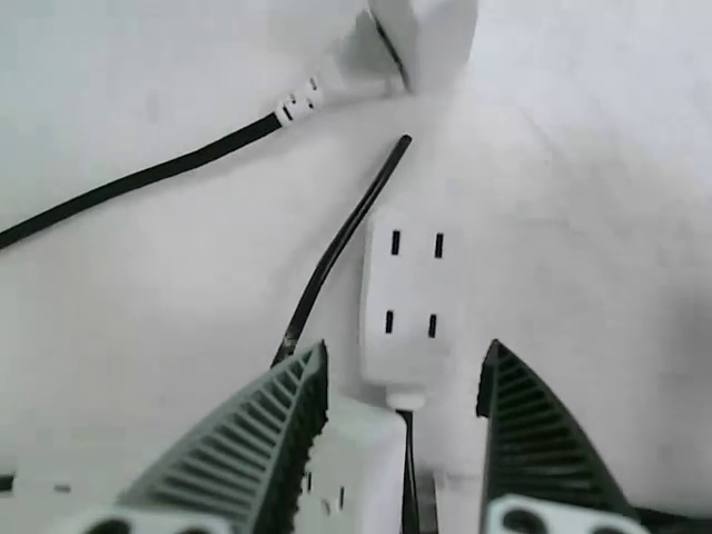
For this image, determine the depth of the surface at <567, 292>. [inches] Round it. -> The surface at <567, 292> has a depth from the camera of 6 in.
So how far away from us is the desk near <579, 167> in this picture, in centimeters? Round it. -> The distance between the lens and the desk near <579, 167> is 14 cm.
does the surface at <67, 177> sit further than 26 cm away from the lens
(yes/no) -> No
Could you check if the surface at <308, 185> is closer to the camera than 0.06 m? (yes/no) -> No
